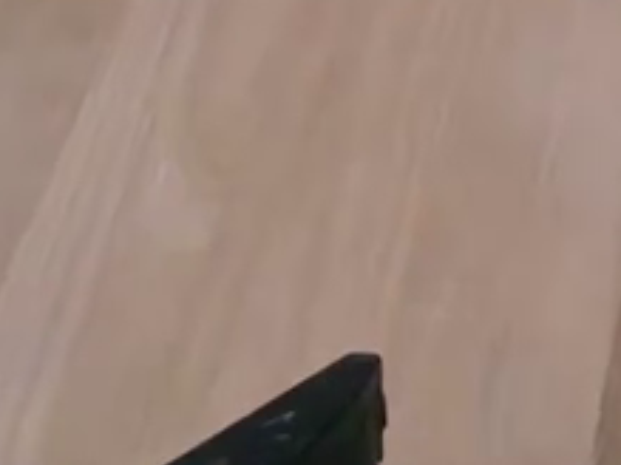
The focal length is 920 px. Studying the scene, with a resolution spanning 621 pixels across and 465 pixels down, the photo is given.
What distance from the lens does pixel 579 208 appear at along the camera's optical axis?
190 millimetres

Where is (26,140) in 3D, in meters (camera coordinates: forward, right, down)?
(0.246, -0.067, -0.022)

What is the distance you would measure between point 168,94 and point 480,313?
0.10 m

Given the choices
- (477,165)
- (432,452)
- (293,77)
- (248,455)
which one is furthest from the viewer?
(293,77)

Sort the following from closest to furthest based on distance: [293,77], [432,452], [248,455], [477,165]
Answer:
[248,455], [432,452], [477,165], [293,77]

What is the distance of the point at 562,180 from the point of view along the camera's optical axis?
19.4 centimetres

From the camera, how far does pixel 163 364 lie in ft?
0.68

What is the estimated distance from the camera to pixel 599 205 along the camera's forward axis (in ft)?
0.62

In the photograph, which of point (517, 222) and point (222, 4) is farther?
point (222, 4)

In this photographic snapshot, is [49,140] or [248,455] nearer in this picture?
[248,455]

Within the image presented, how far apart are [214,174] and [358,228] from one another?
0.127 ft

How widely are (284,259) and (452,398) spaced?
5.0 centimetres

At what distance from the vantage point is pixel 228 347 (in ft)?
0.67

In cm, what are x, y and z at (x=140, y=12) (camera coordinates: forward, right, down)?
(25.1, -4.1, -5.6)

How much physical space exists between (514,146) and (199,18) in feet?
0.30

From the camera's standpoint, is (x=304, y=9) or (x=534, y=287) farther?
(x=304, y=9)

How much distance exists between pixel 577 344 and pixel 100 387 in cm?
10.2

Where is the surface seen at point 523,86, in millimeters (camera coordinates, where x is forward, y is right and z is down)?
(206, 48, -34)

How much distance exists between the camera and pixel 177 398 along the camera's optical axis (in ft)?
0.67

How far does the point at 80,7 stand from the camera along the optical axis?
258 mm

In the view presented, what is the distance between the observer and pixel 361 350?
0.637 feet

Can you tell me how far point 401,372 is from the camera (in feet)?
0.62

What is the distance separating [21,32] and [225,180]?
0.254 ft
